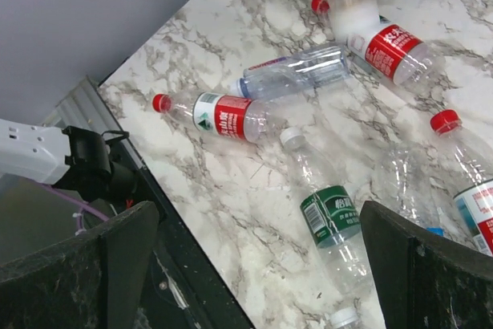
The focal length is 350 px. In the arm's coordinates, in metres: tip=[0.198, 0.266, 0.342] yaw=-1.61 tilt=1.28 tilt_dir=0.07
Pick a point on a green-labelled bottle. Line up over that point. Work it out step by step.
Green-labelled bottle: pixel (332, 219)
Spot straight below the gripper: (350, 269)
Gap right in the image ~ -0.010 m
Gap up in the image ~ 0.053 m
Image right, in the arm's axes = (cos(yaw), sin(yaw)) = (cos(-1.61), sin(-1.61)) = (-0.039, -0.999)
Image up, in the arm's axes = (-sin(yaw), cos(yaw)) = (0.999, -0.039)
Move = gap right * image right + gap up * image up = -0.010 * (-0.039, -0.999) + 0.053 * (0.999, -0.039) = (0.053, 0.008) m
Target = tip + move = (0.198, 0.266) + (0.053, 0.008) = (0.251, 0.274) m
Distance to move = sqrt(0.053**2 + 0.008**2) = 0.054 m
Lined up already (within 0.02 m)? 0.054 >= 0.02, so no
